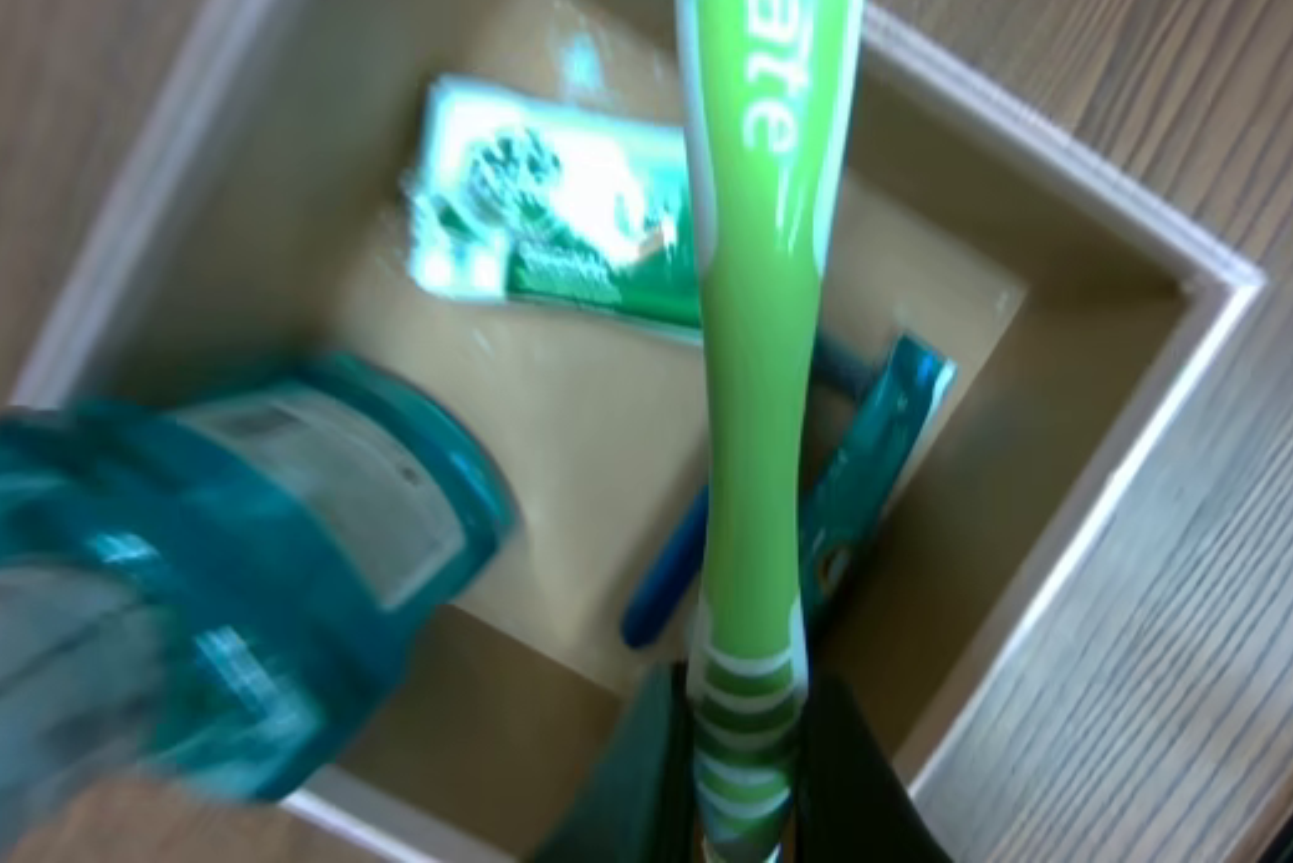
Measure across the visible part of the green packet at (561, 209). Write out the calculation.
Real size ≈ 5.0 cm
Edges: (547, 301), (576, 111)
Size in pixels = √((576 - 547)² + (301 - 111)²) = 192 px
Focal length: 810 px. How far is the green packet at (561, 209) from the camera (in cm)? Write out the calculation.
Distance = focal length × real size / size in pixels = 810 × 5.0 / 192 = 21.1 cm
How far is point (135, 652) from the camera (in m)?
0.115
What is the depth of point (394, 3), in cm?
19.4
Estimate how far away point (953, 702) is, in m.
0.166
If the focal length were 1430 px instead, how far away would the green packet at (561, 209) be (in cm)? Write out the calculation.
Distance = focal length × real size / size in pixels = 1430 × 5.0 / 192 = 37.2 cm
